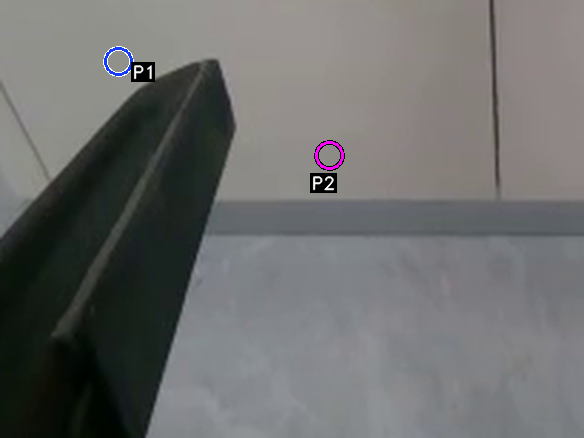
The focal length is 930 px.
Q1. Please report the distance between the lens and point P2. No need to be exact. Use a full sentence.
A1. Point P2 lies at roughly 833 mm from the camera.

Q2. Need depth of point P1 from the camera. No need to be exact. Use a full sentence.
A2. The estimated depth of point P1 from the camera is 781 mm.

